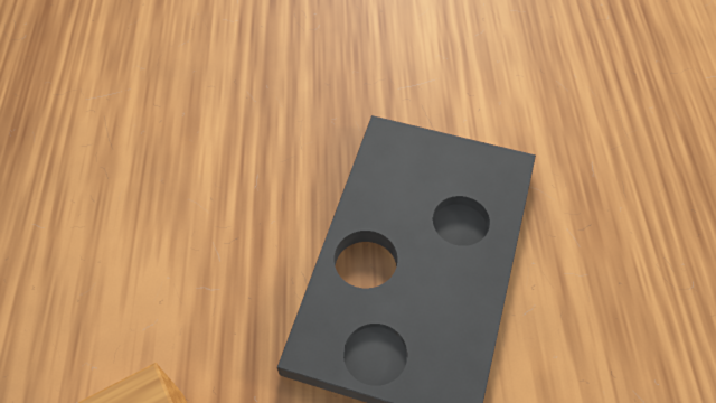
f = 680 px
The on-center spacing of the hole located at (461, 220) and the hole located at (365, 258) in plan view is 58 mm.
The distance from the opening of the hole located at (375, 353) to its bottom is 5 mm.
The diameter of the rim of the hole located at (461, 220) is 32 mm.
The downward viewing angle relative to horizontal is 59°.
